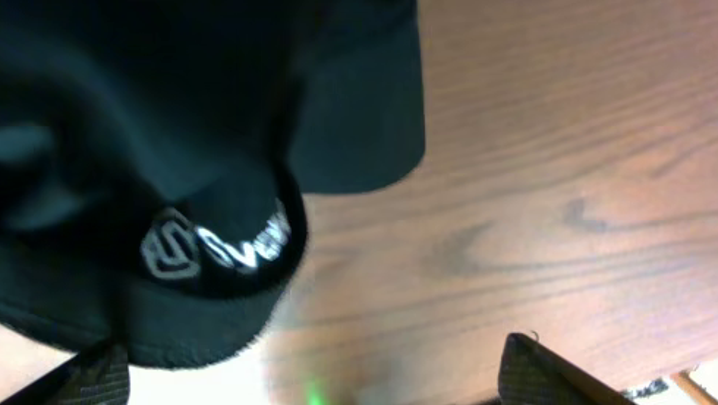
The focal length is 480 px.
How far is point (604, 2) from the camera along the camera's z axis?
0.200 metres

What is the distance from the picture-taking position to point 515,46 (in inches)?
7.78

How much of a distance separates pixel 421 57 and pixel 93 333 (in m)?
0.146

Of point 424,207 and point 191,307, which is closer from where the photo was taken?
point 191,307

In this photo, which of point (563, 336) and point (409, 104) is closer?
point (409, 104)

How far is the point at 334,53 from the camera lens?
0.164m

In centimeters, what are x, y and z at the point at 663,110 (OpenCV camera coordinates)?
(15.0, -4.6, 25.1)

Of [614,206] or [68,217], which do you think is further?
[614,206]

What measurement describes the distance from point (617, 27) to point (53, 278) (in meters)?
0.226

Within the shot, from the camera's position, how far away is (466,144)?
22.0 centimetres

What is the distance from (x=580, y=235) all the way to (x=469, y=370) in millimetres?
127

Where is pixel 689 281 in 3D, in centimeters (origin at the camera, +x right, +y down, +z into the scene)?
(24.4, 5.8, 37.7)

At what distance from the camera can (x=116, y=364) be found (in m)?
0.087

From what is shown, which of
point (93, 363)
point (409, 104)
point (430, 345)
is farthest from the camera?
point (430, 345)

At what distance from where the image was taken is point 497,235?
0.267m

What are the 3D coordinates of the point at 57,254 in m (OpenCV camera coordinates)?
(-0.065, 0.011, 0.096)

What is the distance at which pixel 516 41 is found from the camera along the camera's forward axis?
0.196 meters

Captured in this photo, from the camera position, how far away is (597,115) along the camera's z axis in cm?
23.7

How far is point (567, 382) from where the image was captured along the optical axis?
0.247 ft

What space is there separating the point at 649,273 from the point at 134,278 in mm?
356

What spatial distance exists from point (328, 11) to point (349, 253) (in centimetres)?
12.1

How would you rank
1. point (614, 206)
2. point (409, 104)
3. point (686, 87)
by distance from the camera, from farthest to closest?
point (614, 206) > point (686, 87) > point (409, 104)

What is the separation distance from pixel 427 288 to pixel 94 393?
0.214m
